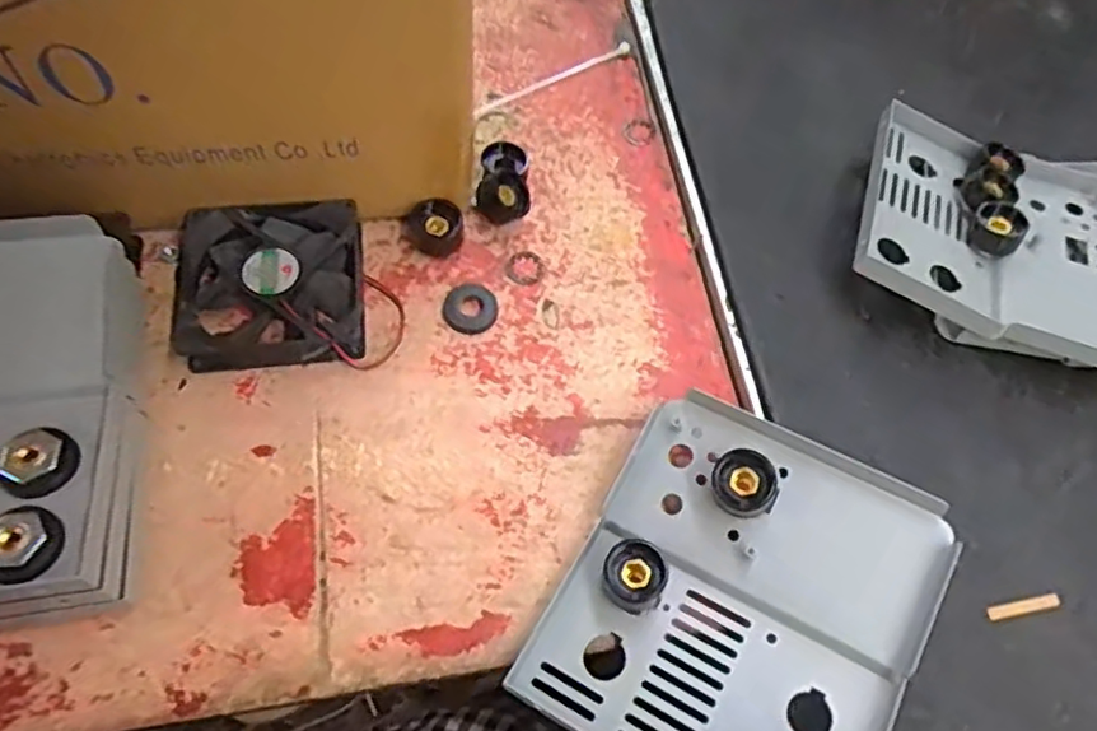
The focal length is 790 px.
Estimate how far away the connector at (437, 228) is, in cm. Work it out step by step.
Endpoints: (402, 227), (464, 227)
True span ≈ 3.7 cm
Span in the image = 464 − 402 = 62 px
Depth = focal length × true span / span in the image = 790 × 3.7 / 62 = 47.1 cm
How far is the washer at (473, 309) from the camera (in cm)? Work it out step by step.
Endpoints: (441, 308), (498, 308)
True span ≈ 3.3 cm
Span in the image = 498 − 441 = 57 px
Depth = focal length × true span / span in the image = 790 × 3.3 / 57 = 45.7 cm
